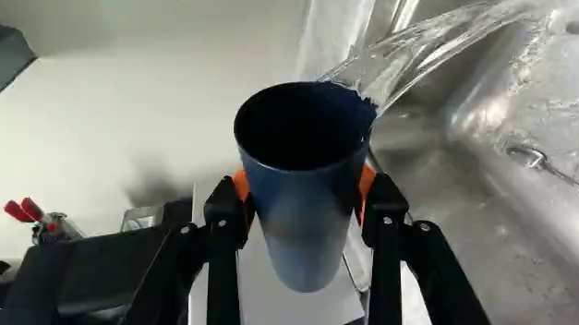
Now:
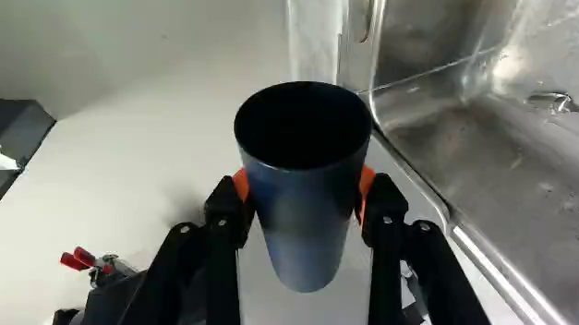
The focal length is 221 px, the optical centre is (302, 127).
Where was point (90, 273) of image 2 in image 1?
[34, 228]
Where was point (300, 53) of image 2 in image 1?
[310, 53]
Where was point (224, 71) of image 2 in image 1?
[230, 51]
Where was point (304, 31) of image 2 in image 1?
[319, 34]
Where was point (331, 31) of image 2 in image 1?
[345, 41]
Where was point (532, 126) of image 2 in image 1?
[504, 174]
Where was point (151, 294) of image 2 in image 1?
on the gripper
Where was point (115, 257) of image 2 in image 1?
[64, 216]
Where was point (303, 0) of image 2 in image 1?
[326, 3]
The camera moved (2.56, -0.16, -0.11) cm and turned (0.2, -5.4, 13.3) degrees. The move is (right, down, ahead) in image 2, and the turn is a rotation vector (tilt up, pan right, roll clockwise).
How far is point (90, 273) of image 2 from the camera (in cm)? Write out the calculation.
Match in image 1: (34, 228)
Lens distortion: too large to triangulate
Estimated depth ≈ 48.4 cm
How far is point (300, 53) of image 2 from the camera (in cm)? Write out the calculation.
Match in image 1: (310, 53)
Lens distortion: small
Without the rotation = (310, 53) rotated by (-0.2, 5.4, -13.3) degrees = (313, 51)
Shift in x = 313 - 300 = 13 px
Pixels from centre = 313 - 302 = 11 px
Depth = (focal length × move right - pixels from centre × move ahead) / shift = (221 × 2.56 - 11 × (-0.11)) / 13 = (565.76 - (-1.21)) / 13 = 566.97 / 13 = 43.6 cm
